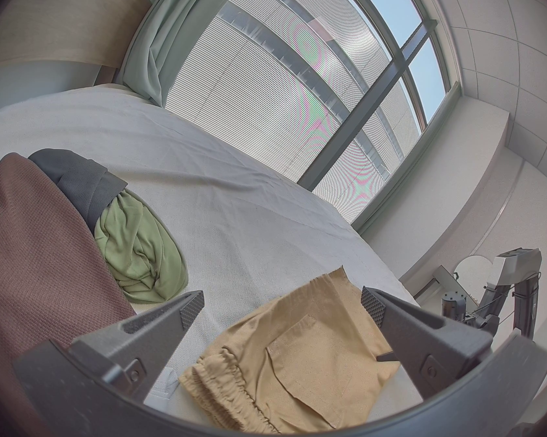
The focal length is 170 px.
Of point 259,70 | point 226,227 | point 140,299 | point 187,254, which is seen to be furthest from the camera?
point 259,70

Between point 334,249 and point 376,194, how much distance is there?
1618 mm

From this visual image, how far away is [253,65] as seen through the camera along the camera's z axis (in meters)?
0.78

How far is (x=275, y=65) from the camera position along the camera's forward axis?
32.24 inches

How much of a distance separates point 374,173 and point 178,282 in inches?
80.35

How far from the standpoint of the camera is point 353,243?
92.9 centimetres

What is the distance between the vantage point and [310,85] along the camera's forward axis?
98.0 centimetres

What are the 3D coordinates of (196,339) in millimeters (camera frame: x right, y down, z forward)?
(-83, 133, 152)

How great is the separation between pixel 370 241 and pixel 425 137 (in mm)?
1490

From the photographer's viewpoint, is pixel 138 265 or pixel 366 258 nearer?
pixel 138 265

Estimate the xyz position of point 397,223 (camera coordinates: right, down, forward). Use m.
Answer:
(1.470, 0.080, 1.708)

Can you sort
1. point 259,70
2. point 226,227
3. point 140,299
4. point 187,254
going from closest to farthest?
point 140,299
point 187,254
point 226,227
point 259,70

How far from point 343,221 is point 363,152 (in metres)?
0.75

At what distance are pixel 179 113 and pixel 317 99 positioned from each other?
3.181 ft

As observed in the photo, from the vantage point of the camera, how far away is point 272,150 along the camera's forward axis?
1.22 meters

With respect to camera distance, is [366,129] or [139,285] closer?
[139,285]

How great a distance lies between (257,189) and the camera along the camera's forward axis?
2.072ft

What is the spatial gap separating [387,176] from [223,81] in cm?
201.0

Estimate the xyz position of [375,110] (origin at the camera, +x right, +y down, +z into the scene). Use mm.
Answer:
(904, -951, 1164)

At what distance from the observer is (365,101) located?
1.17 meters

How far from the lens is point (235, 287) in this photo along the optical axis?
0.787 ft

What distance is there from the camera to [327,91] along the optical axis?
105.1 cm

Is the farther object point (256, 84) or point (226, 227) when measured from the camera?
point (256, 84)
